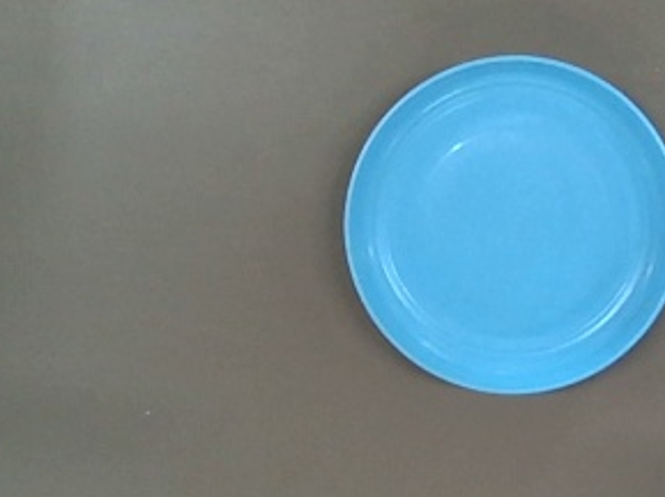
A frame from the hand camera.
> How far into the scene is the spot at (629, 83), counting from the camera in inches?
Approximately 20.1in.
> For this image, determine the depth of the spot at (560, 192). Use inches.
The depth is 20.5in.
> Could you estimate how far the spot at (228, 143) is from the camera in inches?
22.2in from the camera.
> How far into the scene is the spot at (355, 343), counting from the camera in inches?
Estimated at 22.1in.
> Tell me if the spot at (245, 406) is nearer to the camera than 17in.
no
> Tell me the distance from the viewpoint to the spot at (263, 3). Use inches.
It's roughly 21.6in from the lens.
> Let me know the depth of the spot at (528, 19). Use inches.
That's 20.4in.
> Measure the spot at (263, 3) to the spot at (560, 192), straight line. Use inches.
Roughly 8.2in.
